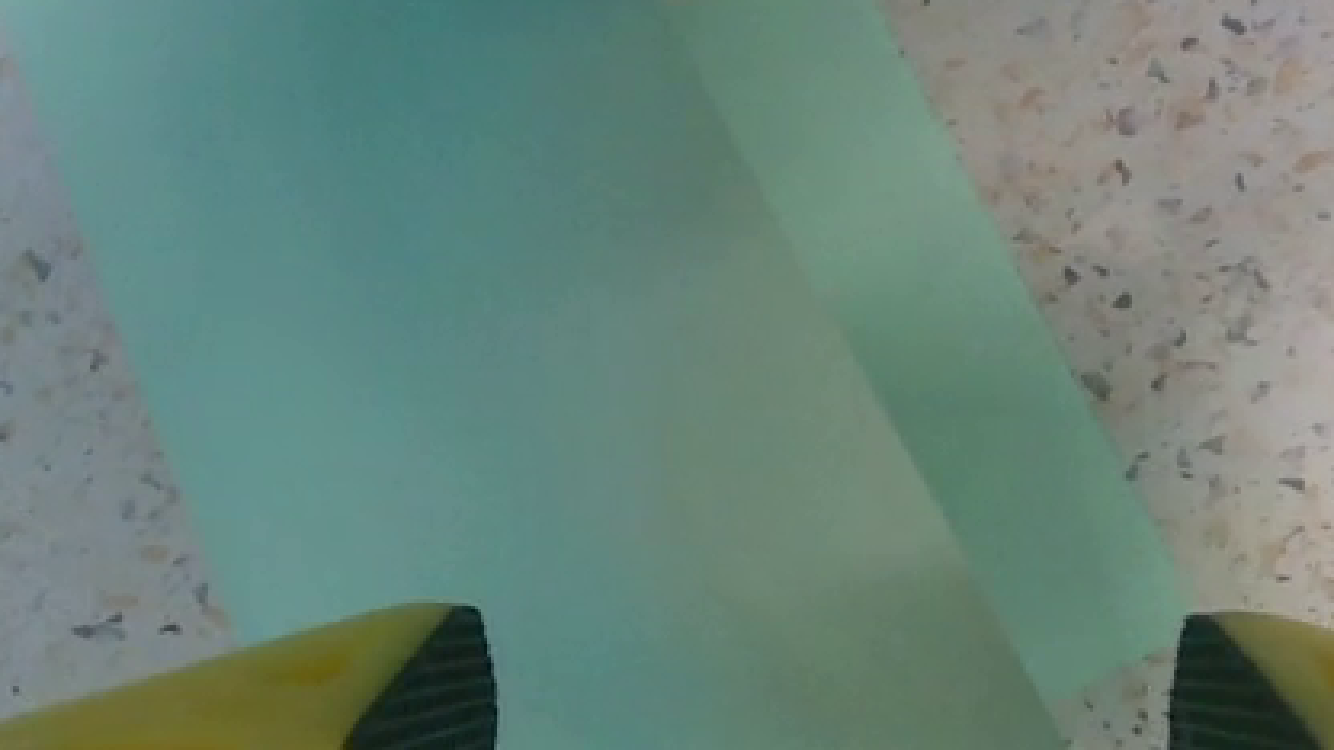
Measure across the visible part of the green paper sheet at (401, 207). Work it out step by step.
Real span: about 7.5 cm
Edge pixels: (126, 343), (690, 65)
Span in pixels = sqrt((690 - 126)^2 + (343 - 65)^2) = 629 px
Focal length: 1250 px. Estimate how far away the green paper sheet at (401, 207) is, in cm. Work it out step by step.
Depth = focal length * real span / span in pixels = 1250 * 7.5 / 629 = 14.9 cm
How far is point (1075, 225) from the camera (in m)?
0.13
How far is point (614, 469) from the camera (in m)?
0.13
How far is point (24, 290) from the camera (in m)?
0.15
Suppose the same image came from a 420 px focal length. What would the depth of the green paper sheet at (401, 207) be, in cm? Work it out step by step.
Depth = focal length * real span / span in pixels = 420 * 7.5 / 629 = 5.0 cm
